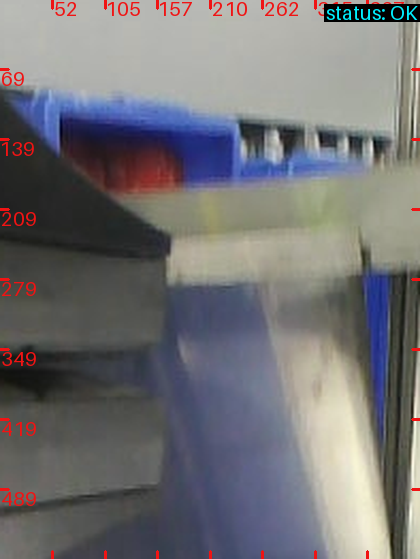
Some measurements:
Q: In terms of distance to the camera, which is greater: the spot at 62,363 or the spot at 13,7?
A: spot at 13,7
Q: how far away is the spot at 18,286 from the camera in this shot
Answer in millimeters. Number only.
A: 92
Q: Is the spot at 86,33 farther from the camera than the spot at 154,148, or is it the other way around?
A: spot at 86,33
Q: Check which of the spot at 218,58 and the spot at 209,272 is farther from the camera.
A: spot at 218,58
